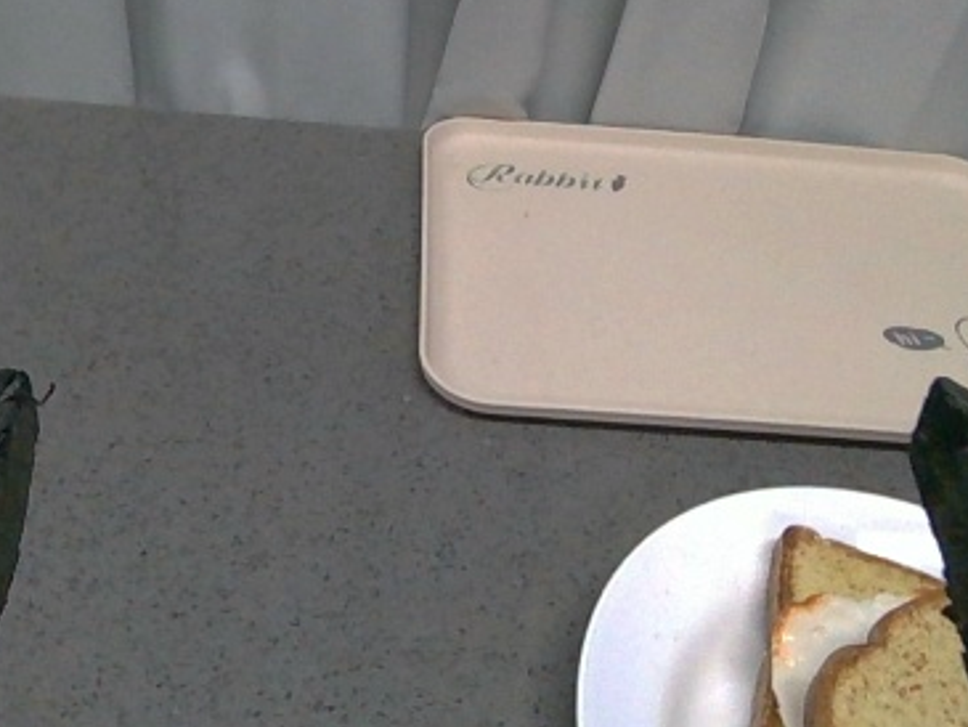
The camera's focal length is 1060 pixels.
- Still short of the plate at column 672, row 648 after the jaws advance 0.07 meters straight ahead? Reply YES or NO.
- YES
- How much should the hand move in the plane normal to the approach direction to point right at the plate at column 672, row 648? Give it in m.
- In the gripper frame, pointing the fingers straight at the plate at column 672, row 648 calls for a shift of 0.097 meters to the right and 0.246 meters down.
